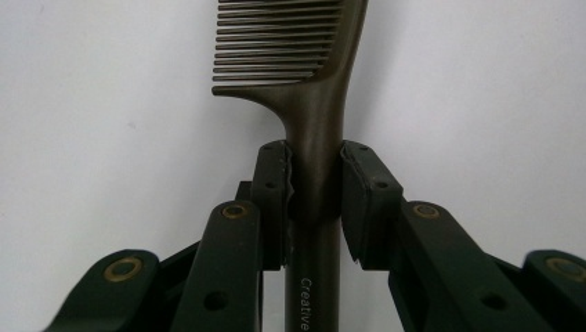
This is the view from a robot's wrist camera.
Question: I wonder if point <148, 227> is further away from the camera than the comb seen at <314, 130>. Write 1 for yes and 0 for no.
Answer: 1

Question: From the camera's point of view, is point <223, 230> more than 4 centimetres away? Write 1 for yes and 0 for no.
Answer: 1

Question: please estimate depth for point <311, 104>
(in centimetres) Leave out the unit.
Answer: 8.9

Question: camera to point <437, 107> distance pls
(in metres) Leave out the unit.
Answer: 0.124

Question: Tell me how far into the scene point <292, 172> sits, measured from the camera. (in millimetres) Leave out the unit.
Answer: 95

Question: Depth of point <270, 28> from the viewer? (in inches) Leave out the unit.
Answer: 3.5

